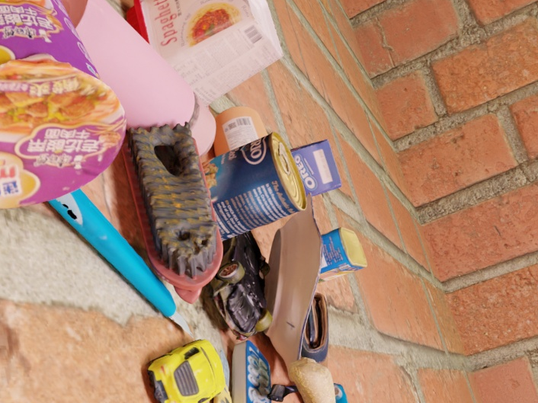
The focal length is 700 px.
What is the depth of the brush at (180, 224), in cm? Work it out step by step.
Edge pixels: (151, 126), (195, 301)
Actual size parallel to the image plane ≈ 14.4 cm
Size in pixels = √((195 − 151)² + (301 − 126)²) = 180 px
Distance = focal length × actual size ÷ size in pixels = 700 × 14.4 ÷ 180 = 56.0 cm
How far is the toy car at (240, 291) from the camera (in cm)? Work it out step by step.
Edge pixels: (224, 241), (264, 331)
Actual size parallel to the image plane ≈ 9.6 cm
Size in pixels = √((264 − 224)² + (331 − 241)²) = 98 px
Distance = focal length × actual size ÷ size in pixels = 700 × 9.6 ÷ 98 = 68.6 cm
